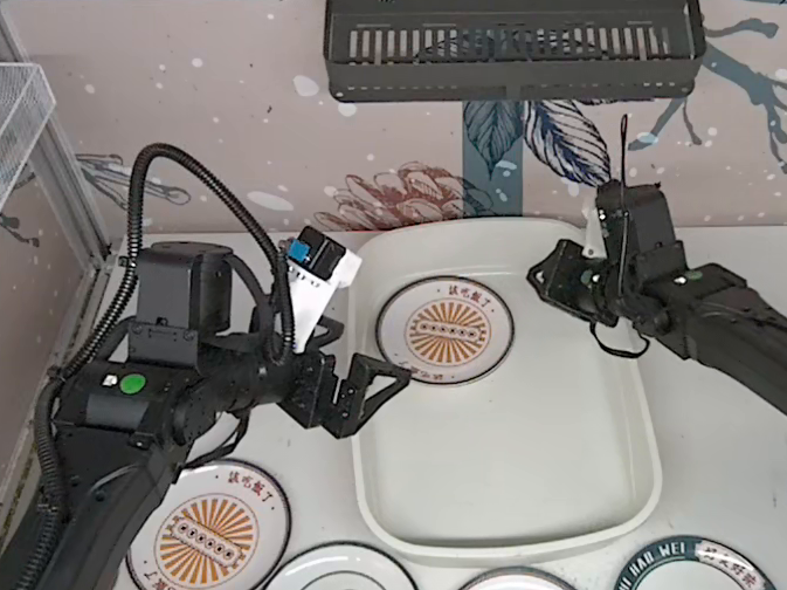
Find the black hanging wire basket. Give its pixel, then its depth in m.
(387, 36), 0.956 m
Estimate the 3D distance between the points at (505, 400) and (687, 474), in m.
0.235
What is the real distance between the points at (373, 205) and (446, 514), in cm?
49.1
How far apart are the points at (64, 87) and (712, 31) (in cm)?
81.2
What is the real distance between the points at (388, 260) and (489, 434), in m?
0.270
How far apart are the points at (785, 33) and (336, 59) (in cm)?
54.0
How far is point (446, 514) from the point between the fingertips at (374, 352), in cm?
27.1
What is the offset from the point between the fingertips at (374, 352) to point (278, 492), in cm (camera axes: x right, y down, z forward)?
-13.0, 16.9, 21.0
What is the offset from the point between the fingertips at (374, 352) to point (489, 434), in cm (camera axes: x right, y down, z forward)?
11.2, 11.1, 26.3
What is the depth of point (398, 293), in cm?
114.1
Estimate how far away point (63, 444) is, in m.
0.508
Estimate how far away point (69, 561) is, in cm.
46.0
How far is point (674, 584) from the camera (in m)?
0.902
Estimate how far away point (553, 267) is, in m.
0.867
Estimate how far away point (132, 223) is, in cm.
58.1
